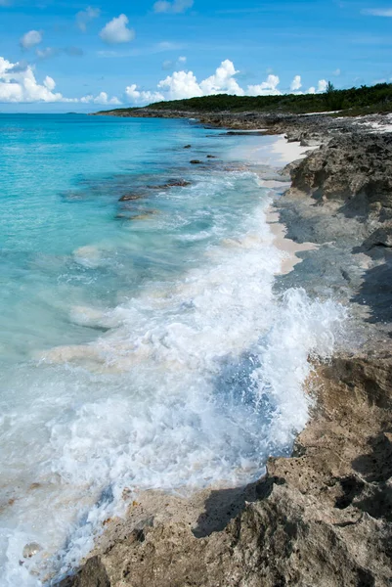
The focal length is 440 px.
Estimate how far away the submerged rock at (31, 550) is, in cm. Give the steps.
Edges: (22, 556), (39, 544)
True size ≈ 14.2 cm
Apparent size = √((39 - 22)² + (556 - 544)²) = 21 px
Distance from the camera = focal length × true size / apparent size = 440 × 14.2 / 21 = 297.5 cm
